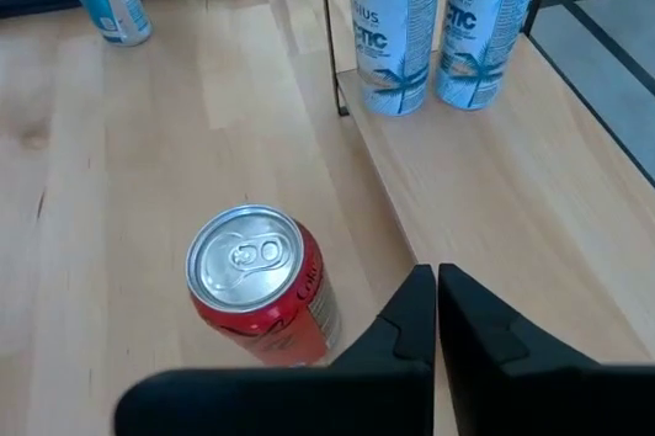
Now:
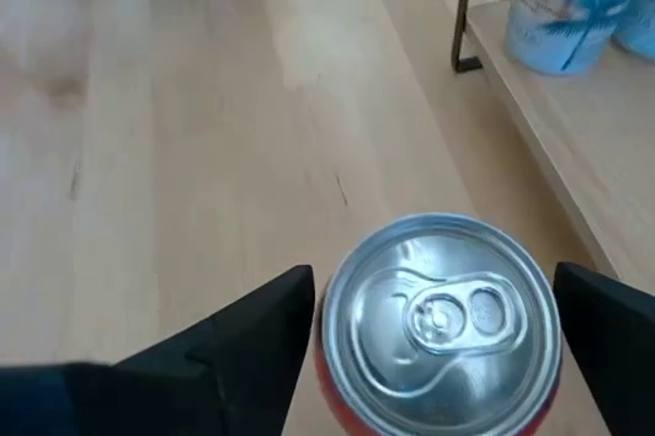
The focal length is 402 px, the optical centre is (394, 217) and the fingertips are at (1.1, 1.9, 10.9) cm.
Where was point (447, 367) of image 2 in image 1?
[247, 276]
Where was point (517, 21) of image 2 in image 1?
[364, 85]
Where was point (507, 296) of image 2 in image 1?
[281, 243]
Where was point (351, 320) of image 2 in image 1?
[201, 258]
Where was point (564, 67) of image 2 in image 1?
[399, 111]
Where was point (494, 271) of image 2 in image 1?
[277, 232]
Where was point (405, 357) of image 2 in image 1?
[227, 273]
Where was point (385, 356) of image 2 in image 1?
[217, 273]
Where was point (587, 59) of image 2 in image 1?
[412, 106]
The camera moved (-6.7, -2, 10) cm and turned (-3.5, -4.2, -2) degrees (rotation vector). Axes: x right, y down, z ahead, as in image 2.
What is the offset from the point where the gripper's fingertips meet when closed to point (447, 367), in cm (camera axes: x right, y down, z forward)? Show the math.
Match in image 1: (247, 276)
Lens distortion: small
Corrected for the turn = (247, 276) rotated by (3.5, 4.2, 2) degrees = (279, 246)
Parallax in x = 279 - 447 = -168 px
Pixels from centre = 279 - 394 = -115 px
Depth = (focal length * move right - pixels from centre * move ahead) / parallax = (402 * (-6.7) - (-115) * 10) / (-168) = (-2693.4 - (-1150)) / (-168) = -1543.4 / (-168) = 9.2 cm
Right of the camera = (x - centre x) * depth / focal length = (447 - 394) * 9.2 / 402 = 1.2 cm
Down from the camera = (y - centre y) * depth / focal length = (367 - 217) * 9.2 / 402 = 3.4 cm
Offset = (right, down, depth) - fingertips = (1.2, 3.4, 9.2) - (1.1, 1.9, 10.9) = (0.1, 1.5, -1.7) cm
Between the fingers? yes
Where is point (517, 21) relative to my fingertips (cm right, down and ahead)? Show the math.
Match in image 1: (364, 85)
Lens distortion: small
Corrected for the turn = (364, 85) rotated by (3.5, 4.2, 2) degrees = (398, 57)
Parallax in x = 398 - 517 = -119 px
Pixels from centre = 398 - 394 = 4 px
Depth = (focal length * move right - pixels from centre * move ahead) / parallax = (402 * (-6.7) - 4 * 10) / (-119) = (-2693.4 - 40) / (-119) = -2733.4 / (-119) = 23.0 cm
Right of the camera ~ 7.1 cm
Down from the camera ~ -11.3 cm
Offset = (right, down, depth) - fingertips = (7.1, -11.3, 23.0) - (1.1, 1.9, 10.9) = (6.0, -13.2, 12.1) cm
Between the fingers? no
